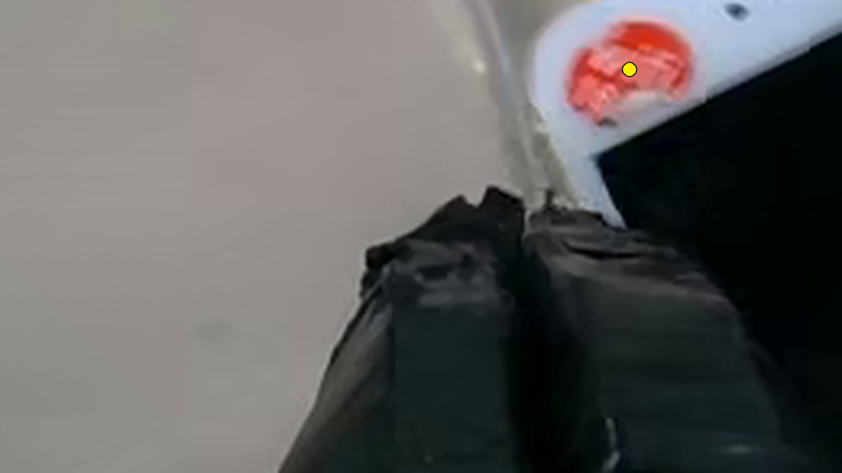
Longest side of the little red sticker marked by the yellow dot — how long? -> Around 0.5 inches.
